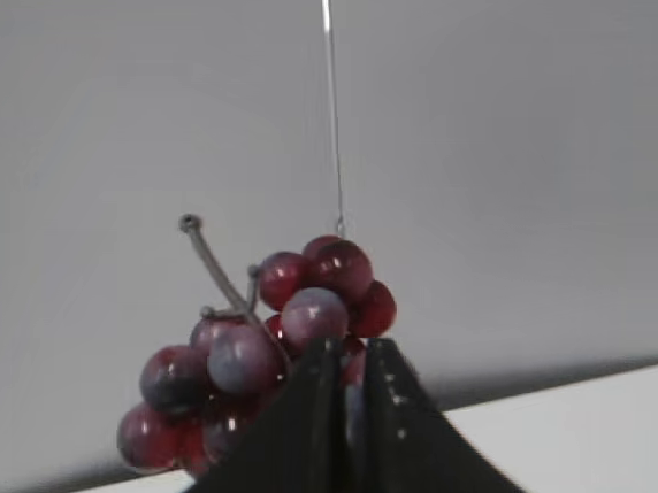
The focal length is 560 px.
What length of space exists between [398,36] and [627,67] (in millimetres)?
224

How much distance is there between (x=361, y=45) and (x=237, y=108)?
4.84 inches

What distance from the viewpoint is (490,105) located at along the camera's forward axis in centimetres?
51.5

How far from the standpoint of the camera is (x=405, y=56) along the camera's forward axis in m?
0.499

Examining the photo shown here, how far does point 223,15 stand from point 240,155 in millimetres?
119

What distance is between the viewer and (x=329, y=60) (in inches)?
19.57

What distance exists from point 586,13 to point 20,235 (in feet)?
1.767

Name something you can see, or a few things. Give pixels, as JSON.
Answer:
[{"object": "grape", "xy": [259, 351]}]

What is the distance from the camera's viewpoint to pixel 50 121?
472mm

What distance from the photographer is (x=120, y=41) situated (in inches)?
18.52

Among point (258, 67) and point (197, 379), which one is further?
point (258, 67)

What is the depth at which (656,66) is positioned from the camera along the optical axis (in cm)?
53.3

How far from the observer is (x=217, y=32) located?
48.1cm

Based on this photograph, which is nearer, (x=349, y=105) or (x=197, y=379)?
(x=197, y=379)

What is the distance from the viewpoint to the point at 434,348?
55.5cm

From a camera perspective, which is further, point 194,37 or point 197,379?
point 194,37

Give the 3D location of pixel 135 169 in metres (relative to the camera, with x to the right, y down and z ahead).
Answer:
(-0.166, -0.066, 0.487)

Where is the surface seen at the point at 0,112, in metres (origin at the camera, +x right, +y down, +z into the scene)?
(-0.266, -0.109, 0.465)
